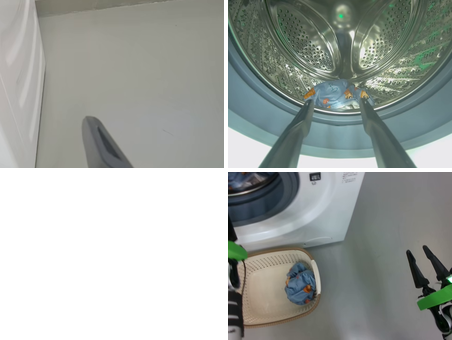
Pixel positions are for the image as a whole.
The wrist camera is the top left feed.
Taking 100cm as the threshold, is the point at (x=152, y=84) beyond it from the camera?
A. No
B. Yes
A
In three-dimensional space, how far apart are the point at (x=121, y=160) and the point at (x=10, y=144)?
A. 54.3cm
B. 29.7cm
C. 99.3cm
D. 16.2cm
B
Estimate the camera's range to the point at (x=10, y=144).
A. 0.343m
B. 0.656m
A
